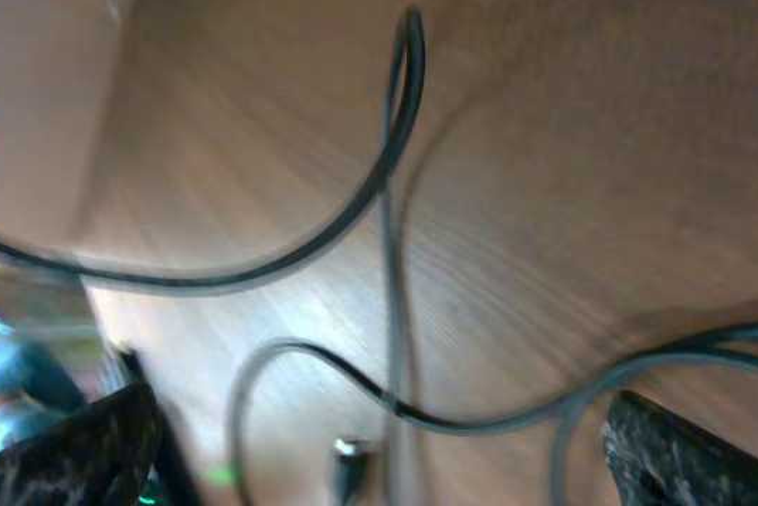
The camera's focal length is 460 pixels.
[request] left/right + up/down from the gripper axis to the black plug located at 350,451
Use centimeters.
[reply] left: 2.2 centimeters, down: 15.9 centimeters
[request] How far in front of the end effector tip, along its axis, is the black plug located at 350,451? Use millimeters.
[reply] 133 millimeters
